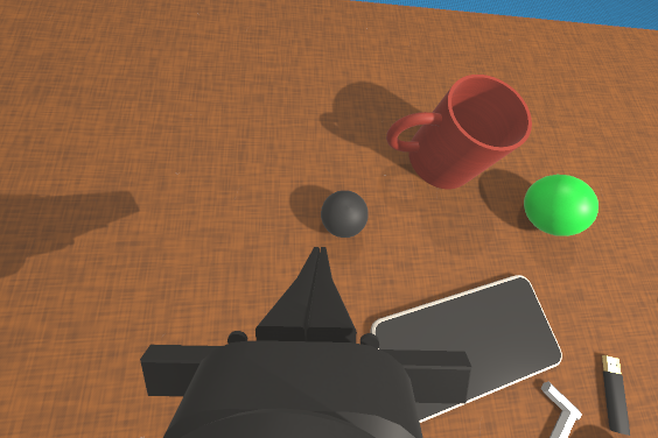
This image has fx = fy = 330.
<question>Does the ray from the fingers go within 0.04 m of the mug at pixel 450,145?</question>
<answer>No</answer>
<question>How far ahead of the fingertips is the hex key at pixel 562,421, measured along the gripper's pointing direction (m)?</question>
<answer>0.065 m</answer>
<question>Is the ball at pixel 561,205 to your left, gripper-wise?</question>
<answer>No</answer>
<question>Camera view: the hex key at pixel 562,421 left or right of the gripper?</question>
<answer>Right</answer>
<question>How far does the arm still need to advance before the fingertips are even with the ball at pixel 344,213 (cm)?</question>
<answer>11.0 cm</answer>
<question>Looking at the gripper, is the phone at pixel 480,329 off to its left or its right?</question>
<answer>Right</answer>
